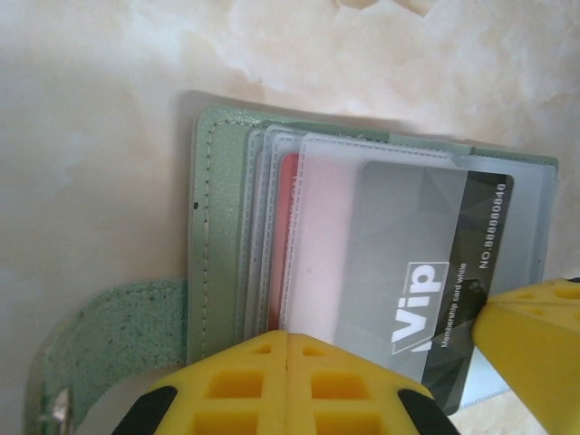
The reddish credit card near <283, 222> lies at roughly 8.8 cm from the camera.
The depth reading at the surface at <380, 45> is 10.7 cm.
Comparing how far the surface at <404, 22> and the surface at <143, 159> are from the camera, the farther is the surface at <404, 22>.
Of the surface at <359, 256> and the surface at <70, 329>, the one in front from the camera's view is the surface at <70, 329>.
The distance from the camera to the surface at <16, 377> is 7.3 cm.
